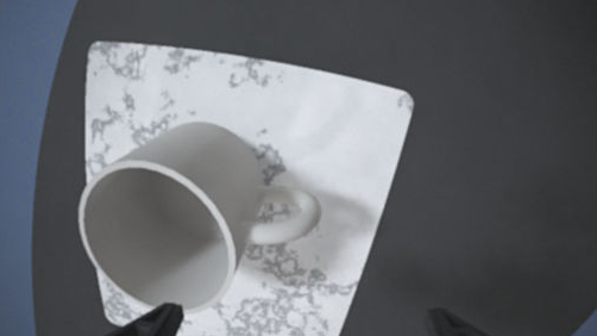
Question: Find the offset of point (96, 54) from the fingertip point, expressed in the gripper frame.
A. 0.139 m to the left / 0.093 m up / 0.124 m forward B. 0.139 m to the right / 0.093 m down / 0.124 m forward C. 0.139 m to the right / 0.093 m up / 0.124 m forward D. 0.139 m to the left / 0.093 m down / 0.124 m forward
Answer: A

Question: Say how the jaws should travel, in their own frame, to arrive at point (105, 62).
A. 0.132 m to the left / 0.086 m down / 0.124 m forward B. 0.132 m to the right / 0.086 m down / 0.124 m forward C. 0.132 m to the right / 0.086 m up / 0.124 m forward D. 0.132 m to the left / 0.086 m up / 0.124 m forward
Answer: D

Question: Relative to the fingertips, is point (177, 260) or the mug located at (174, 225) nearer?
A. the mug located at (174, 225) B. point (177, 260)
Answer: B

